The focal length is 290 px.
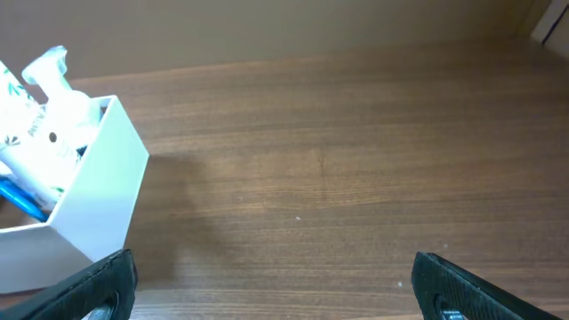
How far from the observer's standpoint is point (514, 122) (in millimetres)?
417

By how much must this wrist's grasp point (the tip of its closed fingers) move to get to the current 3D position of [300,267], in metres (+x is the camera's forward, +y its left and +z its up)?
(0.193, -0.018, -0.073)

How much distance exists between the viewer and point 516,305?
61mm

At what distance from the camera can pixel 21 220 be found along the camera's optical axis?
35.2cm

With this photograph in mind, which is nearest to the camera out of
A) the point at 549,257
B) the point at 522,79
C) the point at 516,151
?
the point at 549,257

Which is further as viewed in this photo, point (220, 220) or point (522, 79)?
point (522, 79)

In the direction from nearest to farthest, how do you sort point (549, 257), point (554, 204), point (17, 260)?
point (17, 260)
point (549, 257)
point (554, 204)

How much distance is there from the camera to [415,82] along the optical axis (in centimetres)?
51.0

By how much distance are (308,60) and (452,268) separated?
1.857ft

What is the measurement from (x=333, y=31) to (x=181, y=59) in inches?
12.43

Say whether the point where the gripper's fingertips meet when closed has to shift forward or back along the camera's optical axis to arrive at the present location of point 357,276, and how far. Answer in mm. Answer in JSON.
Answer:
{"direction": "forward", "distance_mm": 182}

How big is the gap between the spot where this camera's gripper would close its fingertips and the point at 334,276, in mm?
207

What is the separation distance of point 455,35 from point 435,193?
0.427 m

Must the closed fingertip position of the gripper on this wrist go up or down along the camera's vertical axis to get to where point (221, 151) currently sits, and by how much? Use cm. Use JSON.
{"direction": "up", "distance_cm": 4.5}

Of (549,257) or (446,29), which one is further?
(446,29)

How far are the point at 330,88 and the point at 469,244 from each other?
326 mm

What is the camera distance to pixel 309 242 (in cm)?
30.7

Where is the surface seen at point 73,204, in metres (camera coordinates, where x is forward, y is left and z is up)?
(0.248, 0.181, -0.040)

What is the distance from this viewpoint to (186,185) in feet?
1.234

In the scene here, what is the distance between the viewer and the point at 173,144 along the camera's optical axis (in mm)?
437

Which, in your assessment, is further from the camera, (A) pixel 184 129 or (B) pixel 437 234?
(A) pixel 184 129

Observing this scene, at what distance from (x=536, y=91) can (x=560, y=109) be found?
2.06 inches

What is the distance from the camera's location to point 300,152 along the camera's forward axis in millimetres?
404

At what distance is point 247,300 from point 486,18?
2.214ft

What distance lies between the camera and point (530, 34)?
1.950 ft

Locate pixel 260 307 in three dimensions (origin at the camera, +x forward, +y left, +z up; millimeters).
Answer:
(264, 19, -136)

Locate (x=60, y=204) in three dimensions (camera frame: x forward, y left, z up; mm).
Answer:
(234, 181, -38)
